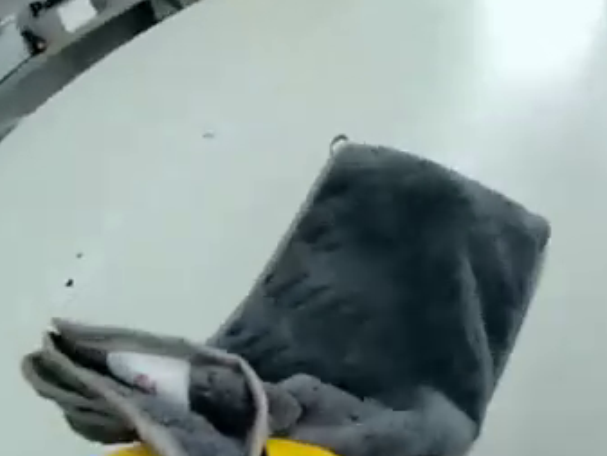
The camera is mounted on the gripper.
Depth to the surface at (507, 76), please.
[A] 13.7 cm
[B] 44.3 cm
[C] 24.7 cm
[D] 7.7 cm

B

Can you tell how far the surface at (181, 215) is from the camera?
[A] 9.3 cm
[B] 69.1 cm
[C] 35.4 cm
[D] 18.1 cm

C

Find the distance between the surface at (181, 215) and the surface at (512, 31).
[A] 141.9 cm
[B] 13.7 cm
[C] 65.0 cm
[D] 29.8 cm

C

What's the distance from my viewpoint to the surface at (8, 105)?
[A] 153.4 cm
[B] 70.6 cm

A

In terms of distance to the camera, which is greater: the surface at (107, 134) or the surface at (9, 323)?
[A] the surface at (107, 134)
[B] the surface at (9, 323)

A

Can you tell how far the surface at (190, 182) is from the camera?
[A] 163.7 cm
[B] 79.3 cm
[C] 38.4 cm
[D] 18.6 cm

C

